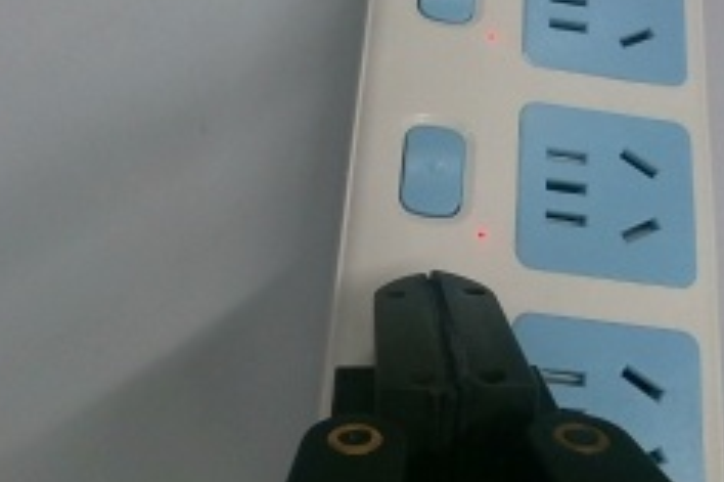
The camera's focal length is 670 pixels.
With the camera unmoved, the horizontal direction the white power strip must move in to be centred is left.
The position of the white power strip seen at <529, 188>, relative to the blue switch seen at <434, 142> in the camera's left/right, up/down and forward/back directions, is 17 millimetres to the right, 9 millimetres down and 1 millimetre back.
